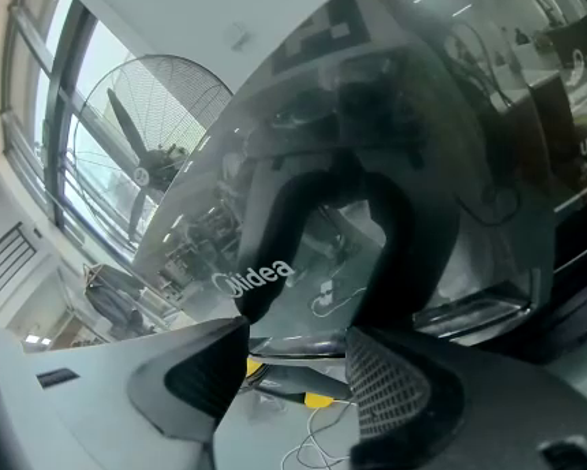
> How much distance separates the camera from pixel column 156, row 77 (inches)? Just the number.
19.0
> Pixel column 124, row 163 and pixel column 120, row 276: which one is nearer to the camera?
pixel column 124, row 163
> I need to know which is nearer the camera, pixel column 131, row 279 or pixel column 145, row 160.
pixel column 145, row 160
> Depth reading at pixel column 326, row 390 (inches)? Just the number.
23.8
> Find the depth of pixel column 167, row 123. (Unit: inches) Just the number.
22.9
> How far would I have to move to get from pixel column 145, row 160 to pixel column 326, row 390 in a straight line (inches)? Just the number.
38.9
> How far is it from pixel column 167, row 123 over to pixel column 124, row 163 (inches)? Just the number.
8.8
